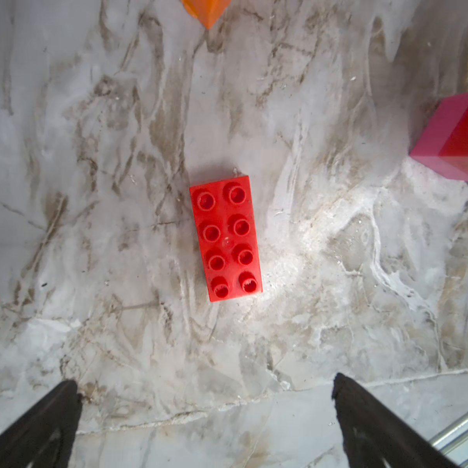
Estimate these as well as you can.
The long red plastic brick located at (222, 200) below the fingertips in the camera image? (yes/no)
No.
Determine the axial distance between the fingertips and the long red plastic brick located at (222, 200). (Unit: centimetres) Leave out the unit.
7.0
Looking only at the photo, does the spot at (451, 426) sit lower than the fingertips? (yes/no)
Yes.
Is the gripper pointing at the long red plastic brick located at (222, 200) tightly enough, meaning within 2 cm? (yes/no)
No.
